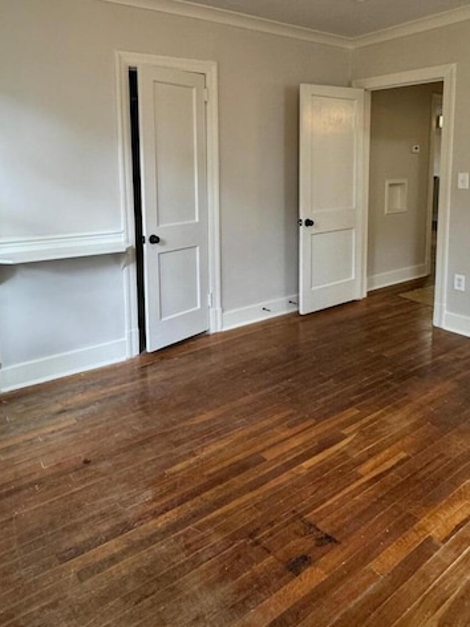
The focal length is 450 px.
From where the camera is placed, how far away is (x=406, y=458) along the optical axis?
238cm

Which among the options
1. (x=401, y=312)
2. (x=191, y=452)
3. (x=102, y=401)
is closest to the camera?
(x=191, y=452)

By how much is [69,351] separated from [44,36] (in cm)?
211

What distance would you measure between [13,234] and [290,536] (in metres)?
2.28

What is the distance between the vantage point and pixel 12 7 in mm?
2404

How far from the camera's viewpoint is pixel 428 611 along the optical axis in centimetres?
169

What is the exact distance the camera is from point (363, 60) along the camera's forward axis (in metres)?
3.99

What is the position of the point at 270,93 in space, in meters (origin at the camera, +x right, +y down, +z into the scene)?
(0.32, -1.99, 3.67)

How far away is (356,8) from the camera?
3.07 m

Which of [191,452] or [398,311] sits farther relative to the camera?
[398,311]

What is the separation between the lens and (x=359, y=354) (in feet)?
11.5

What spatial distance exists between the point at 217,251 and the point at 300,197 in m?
0.93

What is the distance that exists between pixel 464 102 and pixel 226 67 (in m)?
1.96

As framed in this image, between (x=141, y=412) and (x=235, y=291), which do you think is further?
(x=235, y=291)

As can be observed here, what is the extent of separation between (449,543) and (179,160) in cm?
273

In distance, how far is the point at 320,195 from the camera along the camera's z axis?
13.3ft

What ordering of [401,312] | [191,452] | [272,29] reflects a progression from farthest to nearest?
[401,312] → [272,29] → [191,452]

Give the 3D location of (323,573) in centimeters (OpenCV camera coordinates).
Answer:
(31, 87, 182)

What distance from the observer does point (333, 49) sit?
395 centimetres

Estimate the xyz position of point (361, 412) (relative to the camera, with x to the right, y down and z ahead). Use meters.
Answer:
(0.74, 0.52, 2.78)

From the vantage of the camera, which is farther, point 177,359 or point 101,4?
point 177,359

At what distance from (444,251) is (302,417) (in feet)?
6.93

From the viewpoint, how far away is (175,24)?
2996mm
